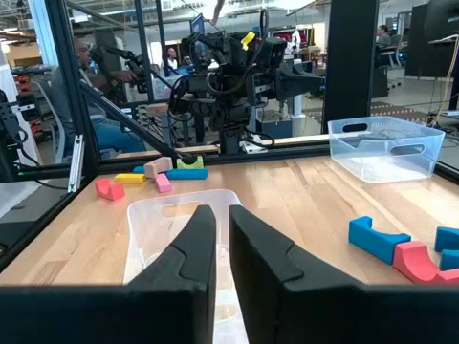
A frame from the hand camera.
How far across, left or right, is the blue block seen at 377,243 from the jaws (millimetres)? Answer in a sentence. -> The left-right offset of the blue block seen at 377,243 with respect to the end effector is 207 millimetres right.
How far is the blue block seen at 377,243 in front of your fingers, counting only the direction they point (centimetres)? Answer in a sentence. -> Moving straight along its axis, the tool tip reaches the level of the blue block seen at 377,243 after 21.6 centimetres.
